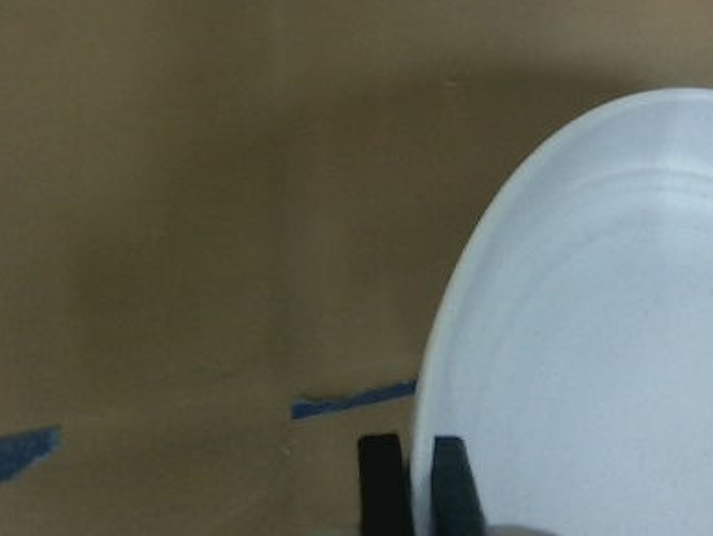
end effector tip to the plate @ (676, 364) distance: 91 mm
